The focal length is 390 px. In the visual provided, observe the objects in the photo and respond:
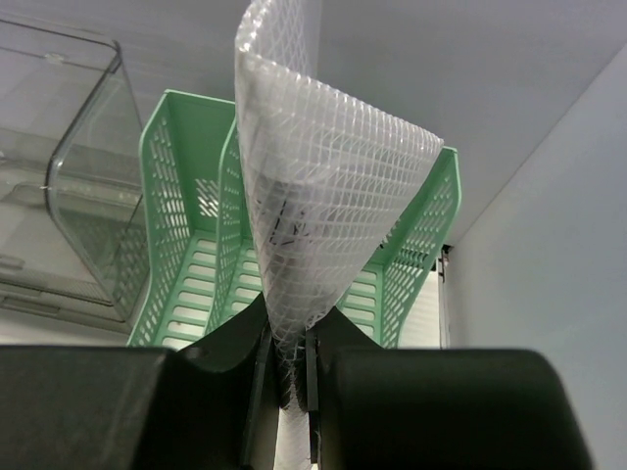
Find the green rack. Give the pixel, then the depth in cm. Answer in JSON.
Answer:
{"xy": [181, 206], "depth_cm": 53.3}

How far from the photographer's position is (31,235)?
0.327 m

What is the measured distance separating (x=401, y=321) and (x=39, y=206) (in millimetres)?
400

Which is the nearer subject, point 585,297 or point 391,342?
point 585,297

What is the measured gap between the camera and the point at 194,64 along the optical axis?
470 mm

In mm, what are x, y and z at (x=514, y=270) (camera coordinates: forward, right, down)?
(502, 265, 40)

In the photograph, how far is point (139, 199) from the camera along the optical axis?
45.1 cm

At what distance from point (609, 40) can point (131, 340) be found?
610 mm

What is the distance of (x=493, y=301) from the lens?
1.766 feet

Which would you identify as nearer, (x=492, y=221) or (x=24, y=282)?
(x=24, y=282)

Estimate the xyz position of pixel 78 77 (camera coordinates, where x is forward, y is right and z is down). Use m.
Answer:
(0.330, -0.205, -0.142)

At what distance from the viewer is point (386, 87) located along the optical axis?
0.465 m

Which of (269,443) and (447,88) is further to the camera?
(447,88)

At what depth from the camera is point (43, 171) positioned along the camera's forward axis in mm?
278

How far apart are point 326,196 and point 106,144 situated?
1.102 feet

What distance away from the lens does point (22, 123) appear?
0.294 m

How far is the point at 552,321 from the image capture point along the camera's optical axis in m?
0.415

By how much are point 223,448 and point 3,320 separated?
62.2 centimetres

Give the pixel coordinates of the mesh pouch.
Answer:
(323, 186)
